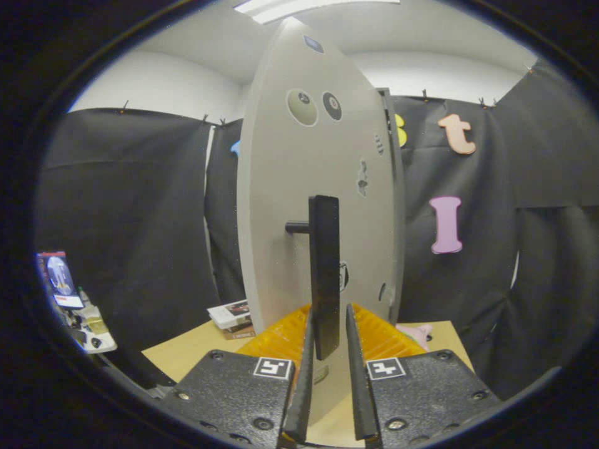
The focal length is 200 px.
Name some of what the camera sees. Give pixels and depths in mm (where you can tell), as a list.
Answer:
- black vertical bar handle (324,262)
- wooden table (185,355)
- ribbed yellow-orange tray (385,337): 87 mm
- cluttered shelf (76,305)

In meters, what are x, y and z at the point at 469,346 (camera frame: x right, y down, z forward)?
(0.891, 0.788, 0.571)

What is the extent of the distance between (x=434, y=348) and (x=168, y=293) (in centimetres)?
128.8

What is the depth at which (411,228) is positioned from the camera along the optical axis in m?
0.759

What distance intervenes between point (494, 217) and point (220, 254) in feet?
4.800

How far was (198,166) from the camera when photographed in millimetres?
1069

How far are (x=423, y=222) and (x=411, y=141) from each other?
0.422 meters

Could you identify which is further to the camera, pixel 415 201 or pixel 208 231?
pixel 208 231

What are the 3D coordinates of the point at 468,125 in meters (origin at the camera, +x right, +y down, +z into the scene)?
(0.756, -0.549, 0.554)

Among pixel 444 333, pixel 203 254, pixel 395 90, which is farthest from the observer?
pixel 203 254

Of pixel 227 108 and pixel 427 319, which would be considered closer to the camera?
pixel 427 319

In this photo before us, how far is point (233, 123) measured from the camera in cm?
111.3

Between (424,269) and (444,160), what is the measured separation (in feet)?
1.848

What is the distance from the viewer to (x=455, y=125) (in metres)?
0.590

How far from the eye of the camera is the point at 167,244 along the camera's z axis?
2.990 ft

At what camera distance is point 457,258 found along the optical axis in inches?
26.11

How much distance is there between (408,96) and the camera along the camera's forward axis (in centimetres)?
68.3

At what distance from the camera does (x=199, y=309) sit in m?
1.012
